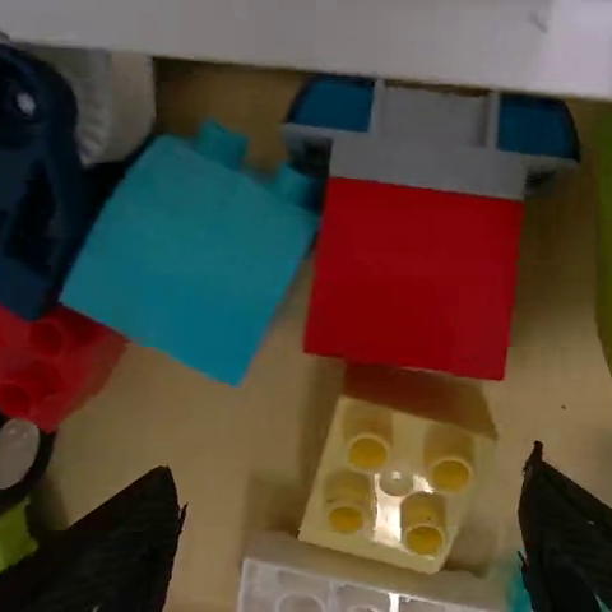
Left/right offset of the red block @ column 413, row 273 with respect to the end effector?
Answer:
0.4 inches right.
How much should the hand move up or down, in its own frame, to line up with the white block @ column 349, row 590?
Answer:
1.8 inches down.
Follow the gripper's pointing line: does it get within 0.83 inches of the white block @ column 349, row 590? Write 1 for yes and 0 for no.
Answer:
0
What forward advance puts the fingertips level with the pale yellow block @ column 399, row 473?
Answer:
0.3 inches.
